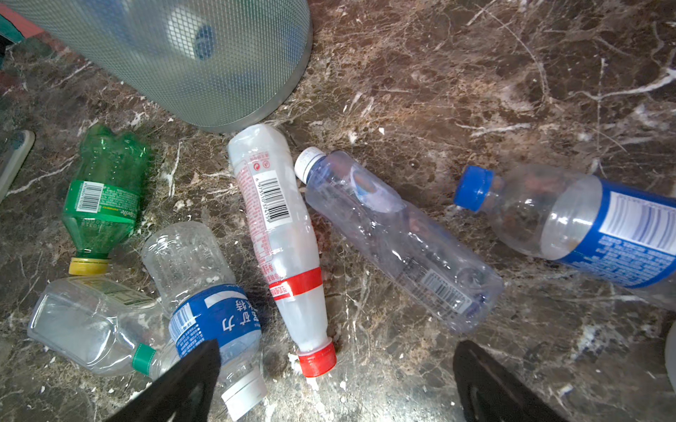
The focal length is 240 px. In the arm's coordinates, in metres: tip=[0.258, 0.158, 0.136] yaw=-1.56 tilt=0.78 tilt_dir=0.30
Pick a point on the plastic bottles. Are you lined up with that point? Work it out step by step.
Plastic bottles: pixel (403, 240)
Where the gripper would land if it went straight down: (371, 317)
Offset right in the image: about 0.032 m
Offset up in the image: about 0.053 m
Image right, in the arm's axes = (cos(yaw), sin(yaw)) = (cos(-1.56), sin(-1.56)) = (0.011, -1.000)
Image up, in the arm's axes = (-sin(yaw), cos(yaw)) = (1.000, 0.011)
Move = offset right * image right + offset up * image up = 0.032 * (0.011, -1.000) + 0.053 * (1.000, 0.011) = (0.053, -0.031) m
New position = tip + move = (0.258, 0.158) + (0.053, -0.031) = (0.311, 0.127) m
Length of the move = sqrt(0.053^2 + (-0.031)^2) = 0.061 m
Lined up (within 0.02 m)? 0.061 >= 0.02, so no
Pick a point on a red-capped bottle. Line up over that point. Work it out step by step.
Red-capped bottle: pixel (282, 237)
Where the gripper would land if it went straight down: (371, 317)
Offset right in the image: about -0.061 m
Offset up in the image: about 0.061 m
Image right, in the arm's axes = (cos(yaw), sin(yaw)) = (cos(-1.56), sin(-1.56)) = (0.011, -1.000)
Image up, in the arm's axes = (-sin(yaw), cos(yaw)) = (1.000, 0.011)
Move = offset right * image right + offset up * image up = -0.061 * (0.011, -1.000) + 0.061 * (1.000, 0.011) = (0.060, 0.062) m
New position = tip + move = (0.258, 0.158) + (0.060, 0.062) = (0.318, 0.220) m
Length of the move = sqrt(0.060^2 + 0.062^2) = 0.086 m
Already lined up (within 0.02 m)? 0.086 >= 0.02, so no
